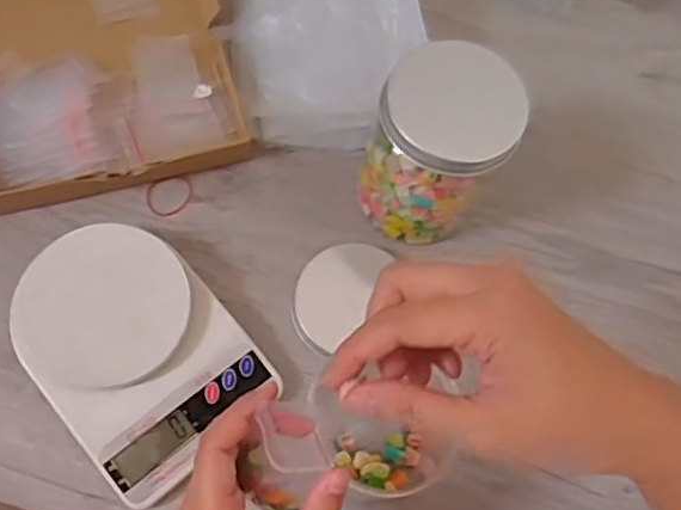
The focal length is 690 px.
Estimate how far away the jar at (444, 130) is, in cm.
46.8
